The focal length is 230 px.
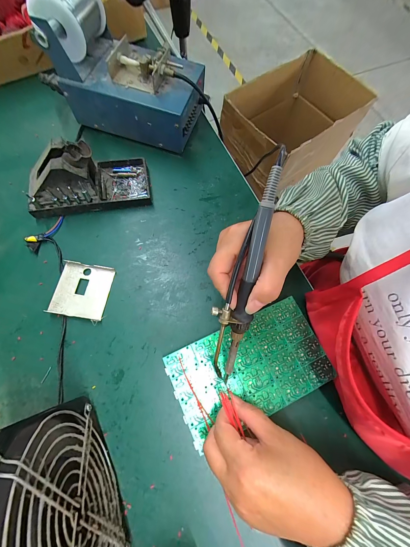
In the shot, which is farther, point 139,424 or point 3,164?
point 3,164

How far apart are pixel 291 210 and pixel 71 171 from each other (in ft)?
0.866

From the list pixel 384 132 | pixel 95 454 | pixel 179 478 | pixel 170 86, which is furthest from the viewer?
pixel 170 86

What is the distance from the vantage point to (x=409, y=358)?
0.204m

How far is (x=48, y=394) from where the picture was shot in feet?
0.836

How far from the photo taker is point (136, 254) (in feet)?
1.037

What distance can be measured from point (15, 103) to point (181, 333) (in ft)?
1.669

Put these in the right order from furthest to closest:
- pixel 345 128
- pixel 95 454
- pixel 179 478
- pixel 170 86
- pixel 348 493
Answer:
pixel 345 128
pixel 170 86
pixel 179 478
pixel 95 454
pixel 348 493

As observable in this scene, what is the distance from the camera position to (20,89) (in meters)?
0.427

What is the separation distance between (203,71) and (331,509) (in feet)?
1.791

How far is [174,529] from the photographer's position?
0.737 ft

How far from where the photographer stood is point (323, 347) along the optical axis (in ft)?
0.903

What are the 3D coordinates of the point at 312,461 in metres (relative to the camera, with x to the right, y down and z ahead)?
(0.086, 0.150, 0.183)

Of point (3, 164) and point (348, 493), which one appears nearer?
point (348, 493)

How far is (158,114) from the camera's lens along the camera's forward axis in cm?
32.4

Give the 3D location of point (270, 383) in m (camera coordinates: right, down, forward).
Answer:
(0.074, 0.124, 0.259)

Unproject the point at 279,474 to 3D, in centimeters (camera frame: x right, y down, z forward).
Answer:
(5.6, 15.1, 17.1)

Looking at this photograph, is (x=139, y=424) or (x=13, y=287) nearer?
(x=139, y=424)

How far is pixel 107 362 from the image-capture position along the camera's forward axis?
0.269 meters

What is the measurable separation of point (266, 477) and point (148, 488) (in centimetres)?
13.9

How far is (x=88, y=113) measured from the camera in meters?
0.361

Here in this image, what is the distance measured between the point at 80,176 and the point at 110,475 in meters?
0.331

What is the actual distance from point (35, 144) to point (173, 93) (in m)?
0.244
